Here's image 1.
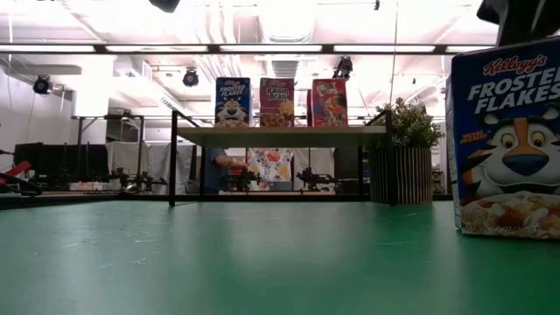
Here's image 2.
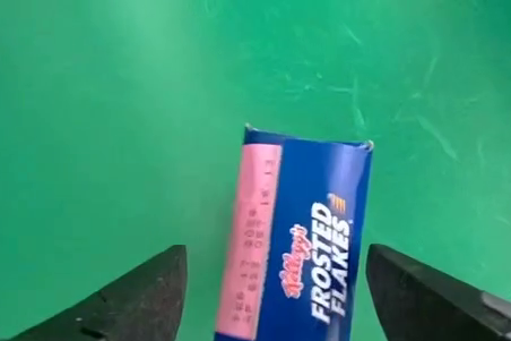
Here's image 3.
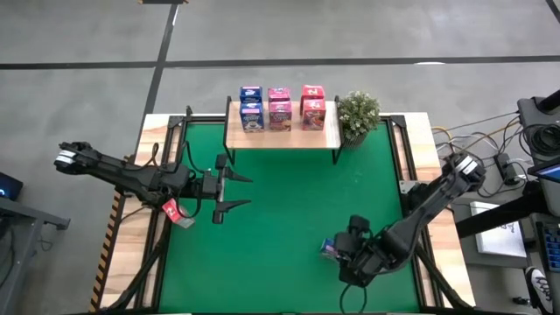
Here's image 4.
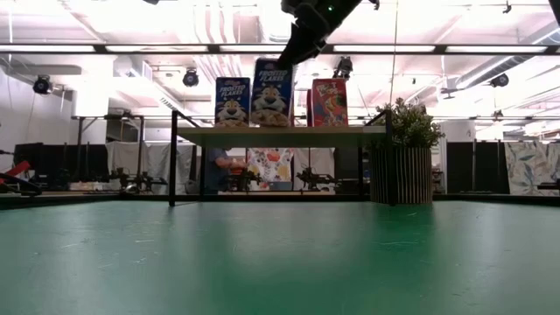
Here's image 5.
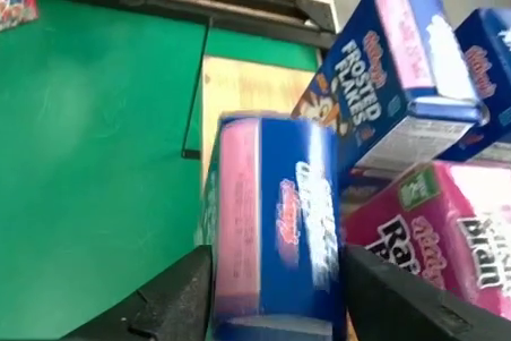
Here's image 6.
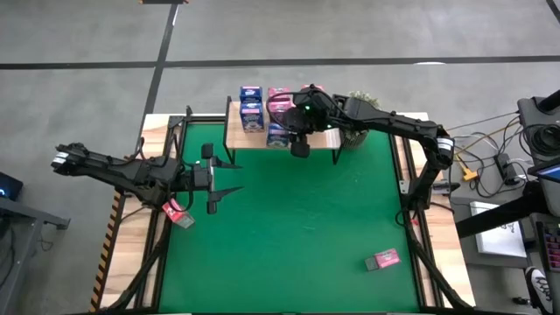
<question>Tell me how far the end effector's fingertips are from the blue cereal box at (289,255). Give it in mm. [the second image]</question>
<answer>7 millimetres</answer>
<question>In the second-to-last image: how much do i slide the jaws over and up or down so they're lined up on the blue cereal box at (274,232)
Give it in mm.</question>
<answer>left 4 millimetres, then up 13 millimetres</answer>
